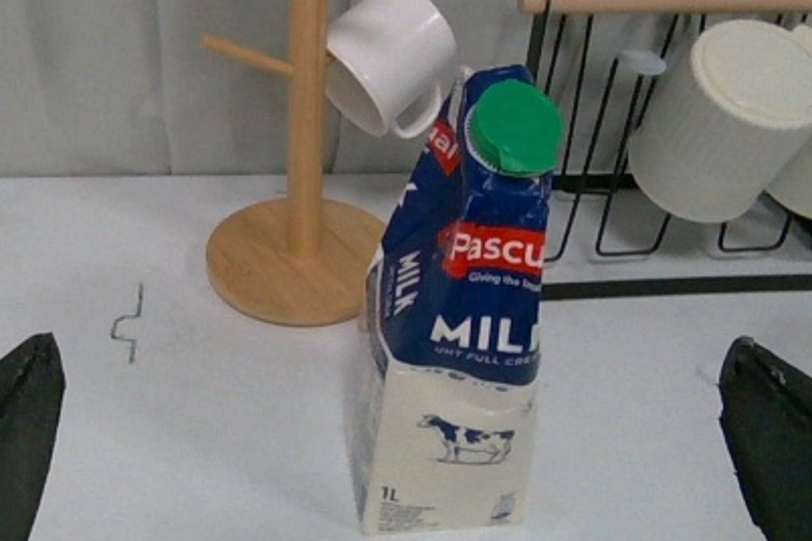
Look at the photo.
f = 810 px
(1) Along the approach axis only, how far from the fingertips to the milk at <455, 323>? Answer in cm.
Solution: That'd be 14.0cm.
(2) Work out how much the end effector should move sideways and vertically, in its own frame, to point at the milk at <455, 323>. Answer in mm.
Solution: It's 45mm to the right and 117mm down.
